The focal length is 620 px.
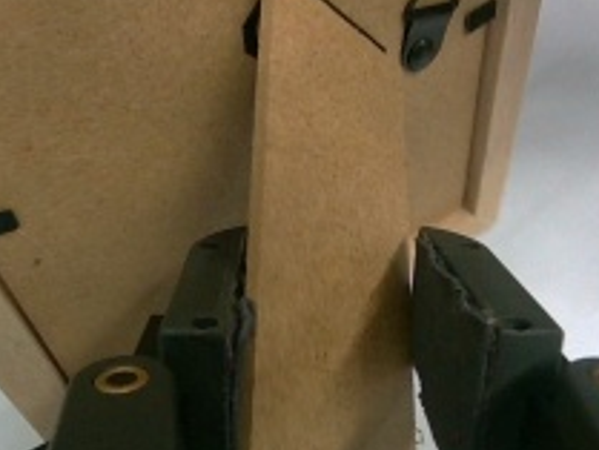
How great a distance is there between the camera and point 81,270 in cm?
10.9

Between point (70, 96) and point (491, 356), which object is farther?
point (70, 96)

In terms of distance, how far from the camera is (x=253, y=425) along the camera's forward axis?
2.74 inches

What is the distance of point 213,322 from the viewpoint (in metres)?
0.072

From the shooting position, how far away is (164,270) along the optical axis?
0.121m

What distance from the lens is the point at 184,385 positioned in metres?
0.070

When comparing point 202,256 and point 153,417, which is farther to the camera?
point 202,256

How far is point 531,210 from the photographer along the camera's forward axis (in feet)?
0.590

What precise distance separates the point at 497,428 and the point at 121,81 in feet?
0.238

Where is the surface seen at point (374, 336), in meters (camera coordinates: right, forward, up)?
(0.011, 0.091, -0.016)

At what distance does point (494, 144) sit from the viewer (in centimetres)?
16.3

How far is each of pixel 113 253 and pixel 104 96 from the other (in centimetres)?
3.0

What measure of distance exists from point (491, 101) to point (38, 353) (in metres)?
0.116

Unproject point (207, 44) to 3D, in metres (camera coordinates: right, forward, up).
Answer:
(-0.014, 0.093, 0.027)

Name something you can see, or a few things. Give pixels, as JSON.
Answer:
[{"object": "metal hanging ring", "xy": [428, 4]}, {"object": "brown fold-out stand leg", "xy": [328, 204]}]

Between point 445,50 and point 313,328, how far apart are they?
0.083 meters

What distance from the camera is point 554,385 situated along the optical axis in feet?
0.227
